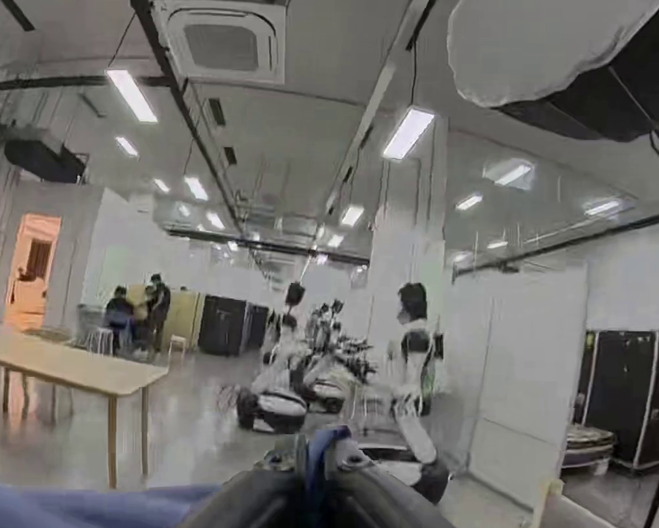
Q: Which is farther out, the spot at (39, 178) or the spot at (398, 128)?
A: The spot at (39, 178) is farther.
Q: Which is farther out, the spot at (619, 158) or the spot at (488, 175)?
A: The spot at (488, 175) is farther.
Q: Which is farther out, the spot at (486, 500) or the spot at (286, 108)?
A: The spot at (286, 108) is farther.
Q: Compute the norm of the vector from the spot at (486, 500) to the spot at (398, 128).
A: I'd say 3.68 m.
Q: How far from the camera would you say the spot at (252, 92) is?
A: It's roughly 6.16 m from the lens.
